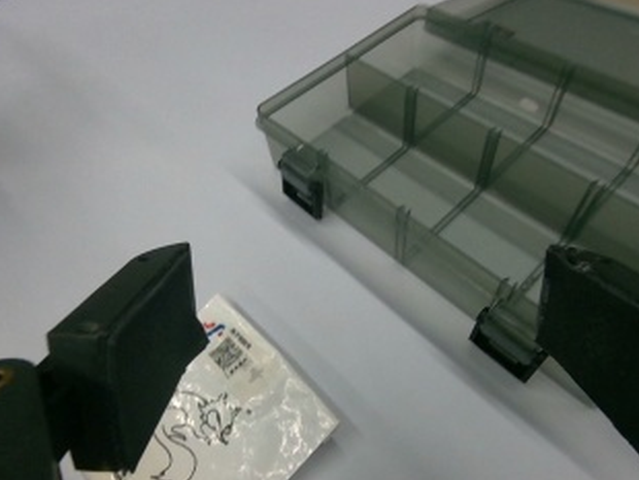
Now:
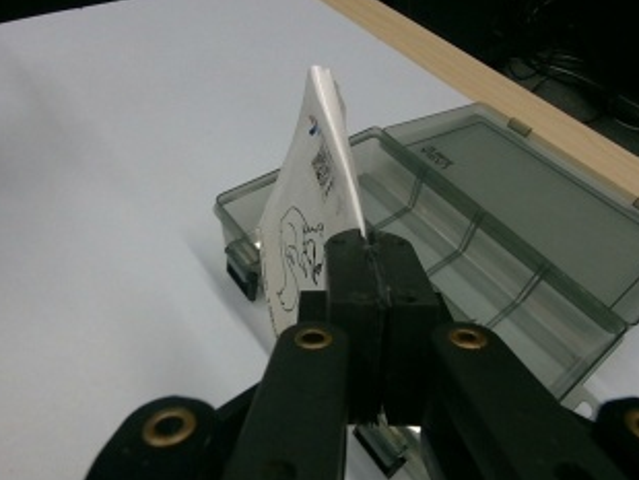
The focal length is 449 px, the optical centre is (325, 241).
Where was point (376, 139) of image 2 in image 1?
[422, 21]
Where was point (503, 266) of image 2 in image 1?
[605, 130]
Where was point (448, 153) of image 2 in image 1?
[507, 24]
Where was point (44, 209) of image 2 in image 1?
[73, 169]
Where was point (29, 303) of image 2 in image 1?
[78, 265]
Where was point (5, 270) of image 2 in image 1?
[46, 237]
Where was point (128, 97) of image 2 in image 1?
[138, 46]
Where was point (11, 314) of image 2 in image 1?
[61, 278]
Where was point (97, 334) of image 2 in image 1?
hidden
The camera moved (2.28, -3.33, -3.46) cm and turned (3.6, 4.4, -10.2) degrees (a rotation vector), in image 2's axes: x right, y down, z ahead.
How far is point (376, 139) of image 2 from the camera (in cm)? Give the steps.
Same point in image 1: (422, 21)
Lens distortion: small
Without the rotation = (422, 21) rotated by (-3.6, -4.4, 10.2) degrees = (418, 75)
Shift in y = 75 - 139 = -64 px
Pixels from centre = 75 - 241 = -166 px
Depth = (focal length * move down - pixels from centre * move ahead) / shift = (449 * (-3.33) - (-166) * (-3.46)) / (-64) = (-1495.17 - 574.36) / (-64) = -2069.53 / (-64) = 32.3 cm
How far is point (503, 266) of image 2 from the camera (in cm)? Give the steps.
Same point in image 1: (605, 130)
Lens distortion: small
Without the rotation = (605, 130) rotated by (-3.6, -4.4, 10.2) degrees = (569, 209)
Shift in x = 569 - 503 = 66 px
Pixels from centre = 569 - 325 = 244 px
Depth = (focal length * move right - pixels from centre * move ahead) / shift = (449 * 2.28 - 244 * (-3.46)) / 66 = (1023.72 - (-844.24)) / 66 = 1867.96 / 66 = 28.3 cm
